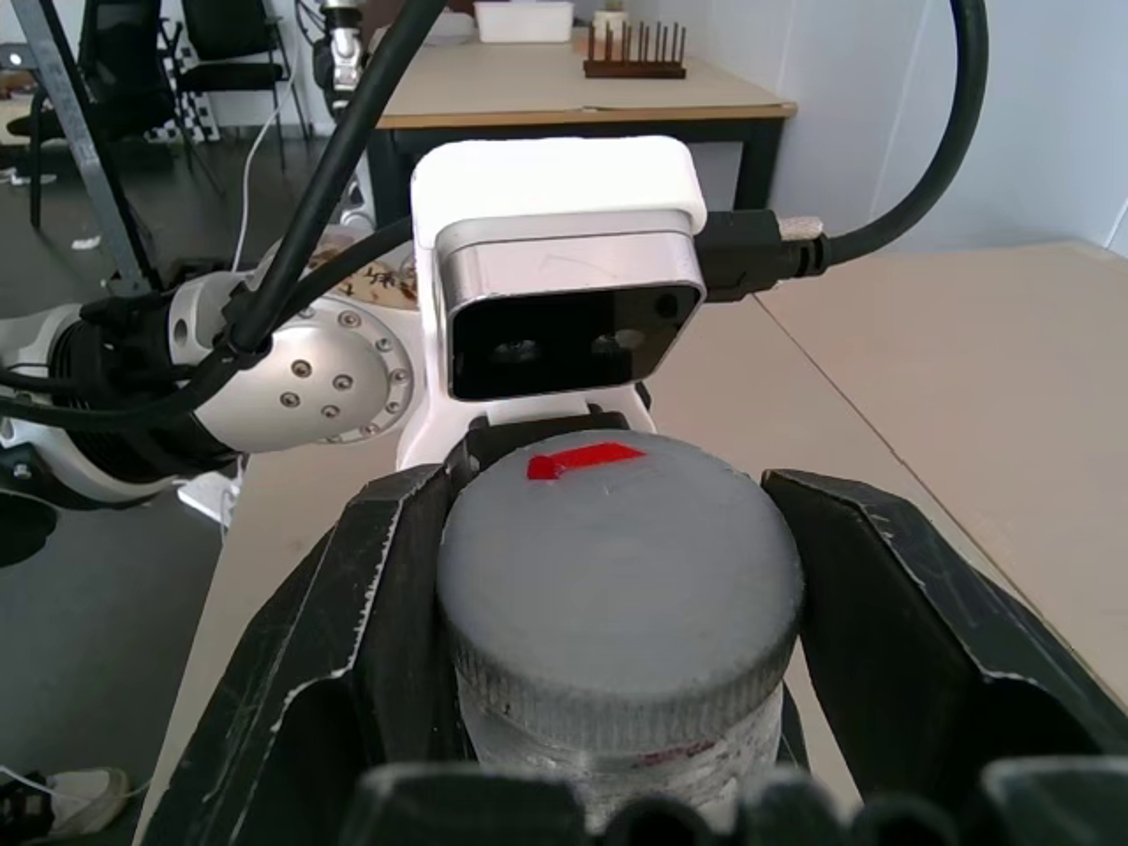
Planning a pinch grasp on the round ribbed grey lid @ column 617, row 582: how wide is it in cm?
Answer:
The width across the round ribbed grey lid @ column 617, row 582 works out to 4.3 cm.
